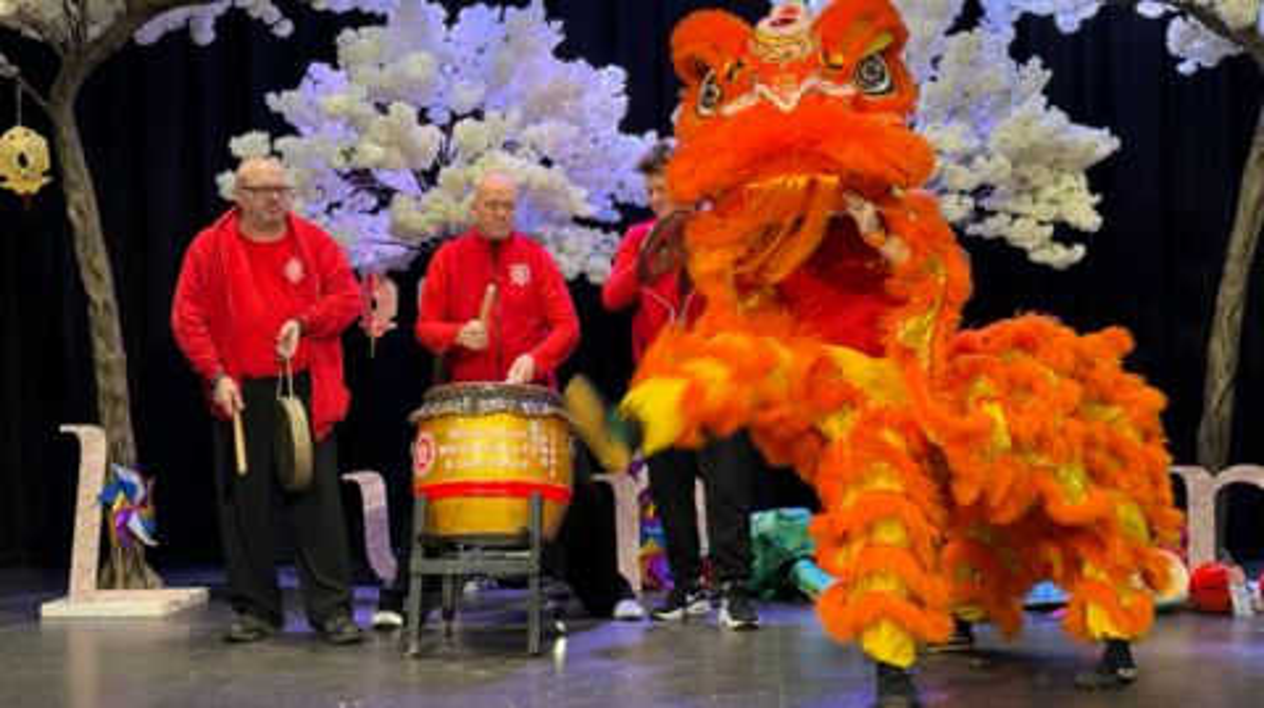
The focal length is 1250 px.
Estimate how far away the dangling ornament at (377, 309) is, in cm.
493.8
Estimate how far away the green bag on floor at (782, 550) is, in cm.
475.4
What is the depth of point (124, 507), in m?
4.766
